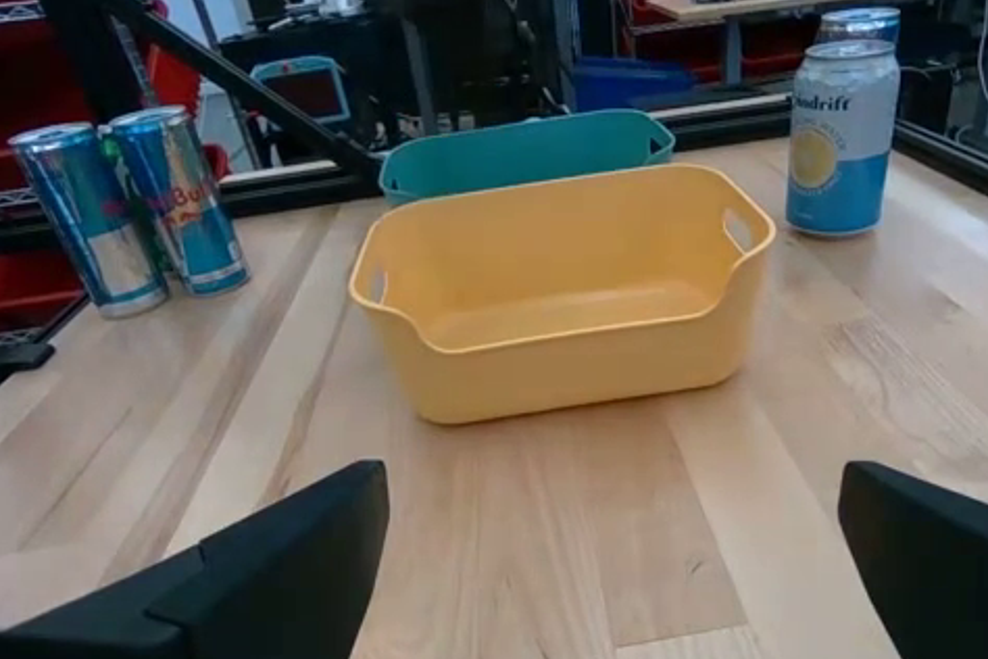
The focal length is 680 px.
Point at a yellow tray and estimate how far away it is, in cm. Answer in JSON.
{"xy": [557, 293], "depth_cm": 43.6}
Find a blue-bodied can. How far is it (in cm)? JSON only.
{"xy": [61, 157], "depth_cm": 46.0}
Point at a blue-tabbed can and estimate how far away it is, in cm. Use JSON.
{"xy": [155, 134], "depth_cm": 46.9}
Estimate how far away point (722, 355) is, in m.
0.333
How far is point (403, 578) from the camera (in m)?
0.270
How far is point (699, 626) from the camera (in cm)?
23.7
